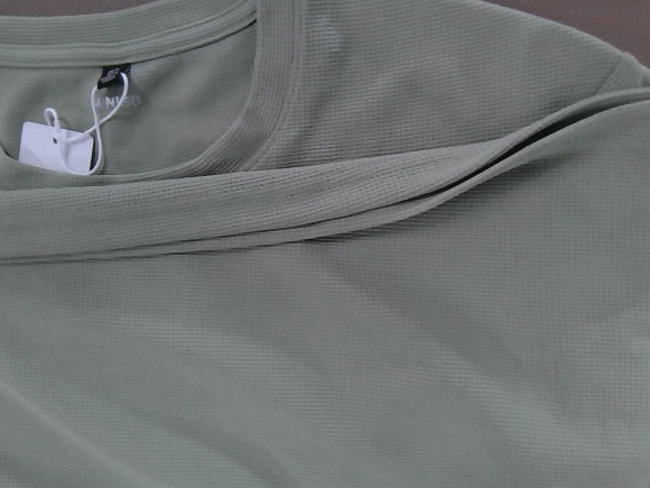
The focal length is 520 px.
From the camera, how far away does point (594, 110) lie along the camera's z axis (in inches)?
9.21

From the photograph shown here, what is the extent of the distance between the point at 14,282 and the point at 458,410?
24.2cm

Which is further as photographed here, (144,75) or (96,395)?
(96,395)

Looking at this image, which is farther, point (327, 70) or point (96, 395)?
point (96, 395)

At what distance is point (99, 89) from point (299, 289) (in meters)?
0.142

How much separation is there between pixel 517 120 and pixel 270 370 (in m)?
0.173

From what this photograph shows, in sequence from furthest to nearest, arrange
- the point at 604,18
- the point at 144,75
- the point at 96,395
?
the point at 96,395, the point at 144,75, the point at 604,18

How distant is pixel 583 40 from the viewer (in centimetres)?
23.4

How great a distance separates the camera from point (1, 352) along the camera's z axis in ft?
0.918

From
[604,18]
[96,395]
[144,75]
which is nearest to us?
[604,18]

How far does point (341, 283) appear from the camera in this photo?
26.0 cm

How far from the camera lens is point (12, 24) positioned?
0.258 metres

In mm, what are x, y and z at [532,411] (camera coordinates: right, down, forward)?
(103, 83, 260)

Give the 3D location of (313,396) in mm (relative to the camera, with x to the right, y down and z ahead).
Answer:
(-6, 79, 270)

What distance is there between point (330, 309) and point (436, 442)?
87 mm

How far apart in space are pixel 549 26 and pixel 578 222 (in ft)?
0.298

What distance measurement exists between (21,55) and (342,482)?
0.274m

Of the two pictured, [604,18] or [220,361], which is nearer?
[604,18]

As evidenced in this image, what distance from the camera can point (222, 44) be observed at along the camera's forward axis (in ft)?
0.820

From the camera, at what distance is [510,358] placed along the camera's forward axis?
0.257 meters

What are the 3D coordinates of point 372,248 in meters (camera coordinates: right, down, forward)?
(0.024, 0.002, 0.257)

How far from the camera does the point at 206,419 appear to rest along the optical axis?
0.277 m

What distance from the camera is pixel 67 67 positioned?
0.258m
